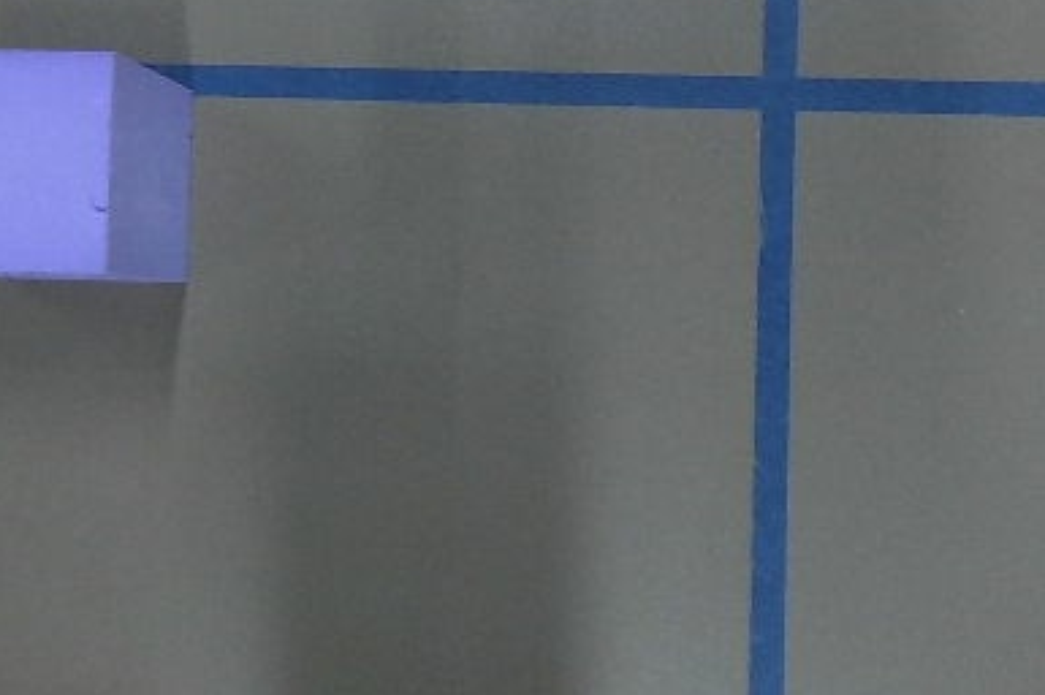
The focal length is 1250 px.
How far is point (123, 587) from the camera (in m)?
0.384
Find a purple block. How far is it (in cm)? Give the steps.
Location: (47, 161)
Edges: (39, 275), (46, 52)
Size in pixels = √((46 - 39)² + (275 - 52)²) = 223 px
Actual size ≈ 6.0 cm
Distance from the camera = focal length · actual size / size in pixels = 1250 · 6.0 / 223 = 33.6 cm
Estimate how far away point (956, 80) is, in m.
0.373
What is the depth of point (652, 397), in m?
0.374
